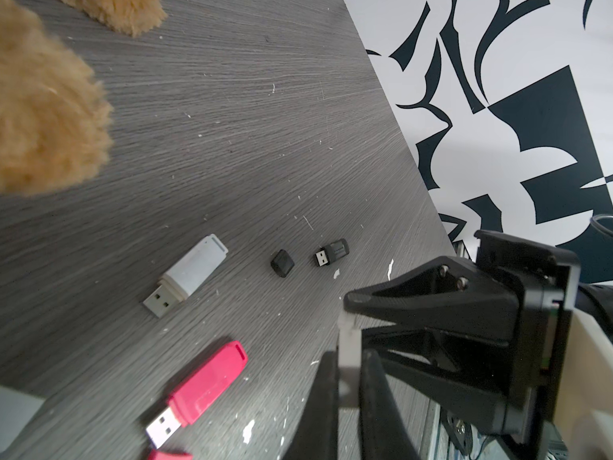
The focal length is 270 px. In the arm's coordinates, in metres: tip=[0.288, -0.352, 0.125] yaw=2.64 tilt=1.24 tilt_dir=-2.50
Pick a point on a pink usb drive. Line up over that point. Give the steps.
Pink usb drive: at (200, 389)
Spot straight below the gripper: (208, 379)
Gap right in the image ≈ -0.003 m
Gap up in the image ≈ -0.005 m
Image right, in the arm's axes = (cos(yaw), sin(yaw)) = (cos(2.64), sin(2.64)) = (-0.877, 0.481)
Image up, in the arm's axes = (-sin(yaw), cos(yaw)) = (-0.481, -0.877)
Move = gap right × image right + gap up × image up = -0.003 × (-0.877, 0.481) + (-0.005) × (-0.481, -0.877) = (0.005, 0.003) m
Goal = tip + move = (0.288, -0.352) + (0.005, 0.003) = (0.293, -0.349) m
Length of the move = √(0.005² + 0.003²) = 0.006 m
Lined up already (within 0.02 m)? 0.006 < 0.02, so yes
